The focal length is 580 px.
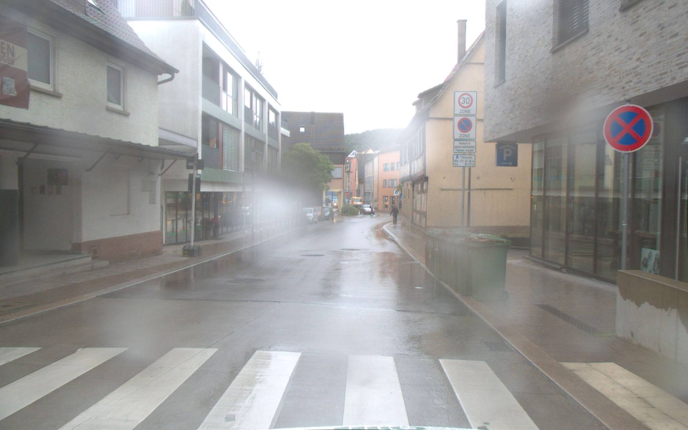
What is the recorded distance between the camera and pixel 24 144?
12.1 meters

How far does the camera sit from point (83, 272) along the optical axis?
1349 centimetres

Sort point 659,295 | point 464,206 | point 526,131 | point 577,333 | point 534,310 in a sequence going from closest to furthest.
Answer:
1. point 659,295
2. point 577,333
3. point 534,310
4. point 526,131
5. point 464,206

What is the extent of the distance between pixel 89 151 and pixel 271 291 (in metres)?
6.41

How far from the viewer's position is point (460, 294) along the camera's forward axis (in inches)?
438

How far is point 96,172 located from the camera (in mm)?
15029

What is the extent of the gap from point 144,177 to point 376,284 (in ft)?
29.7

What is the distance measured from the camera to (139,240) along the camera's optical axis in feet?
57.4

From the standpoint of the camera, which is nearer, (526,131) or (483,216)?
(526,131)

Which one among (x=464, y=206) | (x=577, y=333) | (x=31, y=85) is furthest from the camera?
(x=464, y=206)

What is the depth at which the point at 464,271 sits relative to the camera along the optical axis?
10989 millimetres

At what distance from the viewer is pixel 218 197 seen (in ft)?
110

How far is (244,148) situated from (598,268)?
79.4 ft

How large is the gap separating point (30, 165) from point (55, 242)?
1.97m

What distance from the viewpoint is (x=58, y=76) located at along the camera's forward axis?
44.2ft

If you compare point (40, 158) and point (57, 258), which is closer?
point (40, 158)

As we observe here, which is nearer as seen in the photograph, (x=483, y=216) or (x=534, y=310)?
(x=534, y=310)

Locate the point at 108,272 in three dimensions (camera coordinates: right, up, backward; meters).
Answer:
(-6.03, -1.45, -14.46)

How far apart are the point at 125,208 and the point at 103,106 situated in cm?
292

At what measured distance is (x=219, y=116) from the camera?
27.8 meters

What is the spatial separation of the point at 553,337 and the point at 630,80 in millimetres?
5094

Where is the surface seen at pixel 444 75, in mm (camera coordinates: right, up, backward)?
(2462, 3349, -14976)

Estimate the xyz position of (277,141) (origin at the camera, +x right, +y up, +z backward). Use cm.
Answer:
(-595, 550, -4763)
